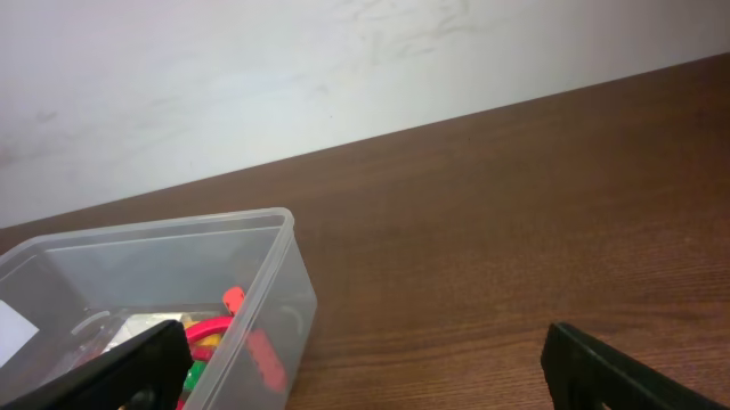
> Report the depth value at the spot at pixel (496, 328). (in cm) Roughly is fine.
about 27 cm
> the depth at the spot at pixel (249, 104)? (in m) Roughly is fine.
about 0.59 m
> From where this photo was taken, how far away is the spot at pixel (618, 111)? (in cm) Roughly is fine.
about 49 cm
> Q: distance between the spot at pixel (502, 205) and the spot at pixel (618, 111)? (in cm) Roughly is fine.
about 25 cm
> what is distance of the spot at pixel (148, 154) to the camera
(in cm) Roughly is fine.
about 64 cm
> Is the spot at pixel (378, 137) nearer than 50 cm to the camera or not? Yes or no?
no
